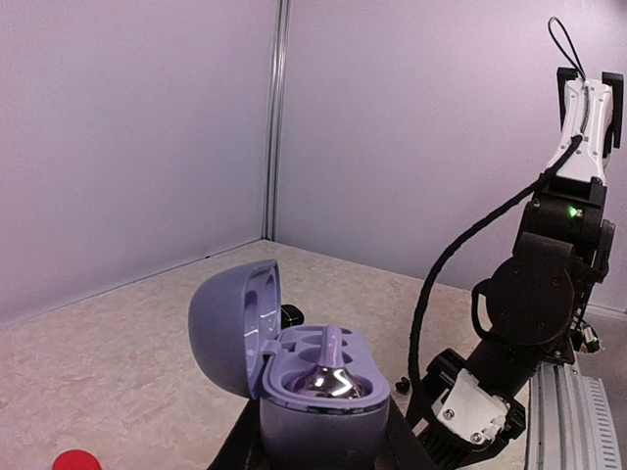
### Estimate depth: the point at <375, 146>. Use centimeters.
83.8 cm

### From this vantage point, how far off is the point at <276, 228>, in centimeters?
105.1 cm

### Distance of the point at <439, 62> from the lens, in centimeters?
70.5 cm

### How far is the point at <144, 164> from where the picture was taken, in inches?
25.2 in

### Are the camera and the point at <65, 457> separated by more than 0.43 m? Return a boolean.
false

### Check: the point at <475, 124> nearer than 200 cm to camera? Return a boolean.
true

